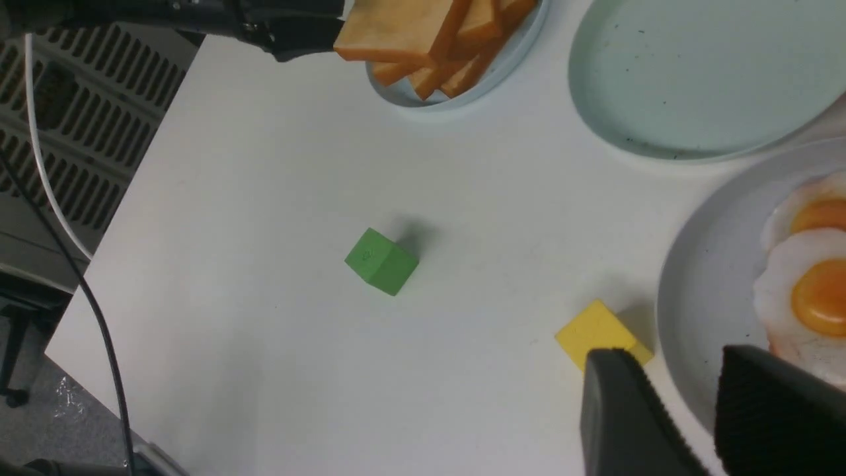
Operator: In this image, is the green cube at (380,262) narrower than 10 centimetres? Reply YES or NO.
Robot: YES.
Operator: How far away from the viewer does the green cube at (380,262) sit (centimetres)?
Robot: 44.4 centimetres.
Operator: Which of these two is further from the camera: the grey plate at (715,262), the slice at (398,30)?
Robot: The slice.
